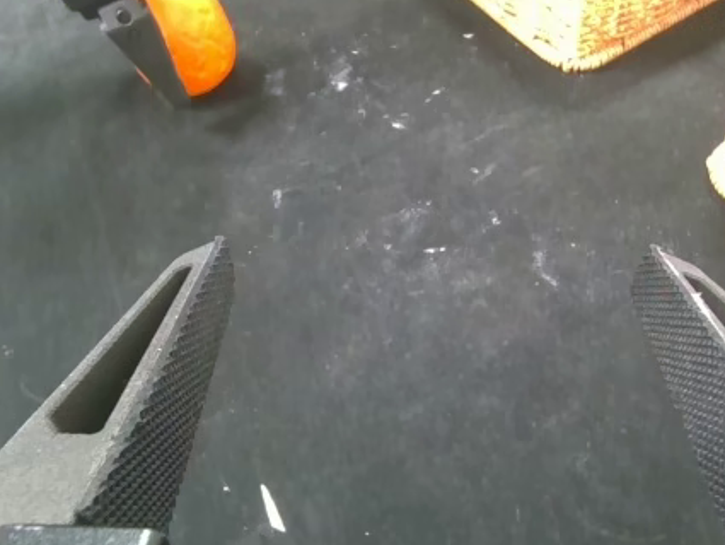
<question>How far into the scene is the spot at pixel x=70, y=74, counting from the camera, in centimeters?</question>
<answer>46.4 centimeters</answer>
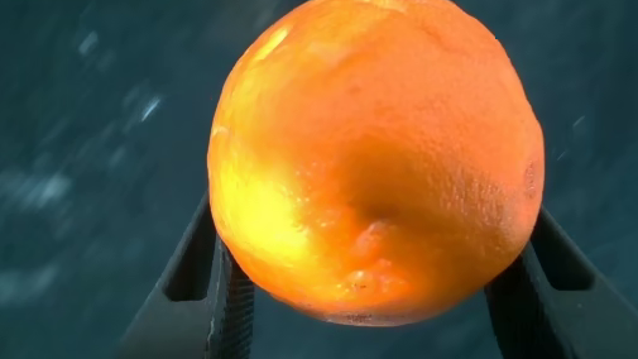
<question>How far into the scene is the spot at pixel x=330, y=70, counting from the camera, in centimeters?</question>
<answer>6.5 centimeters</answer>
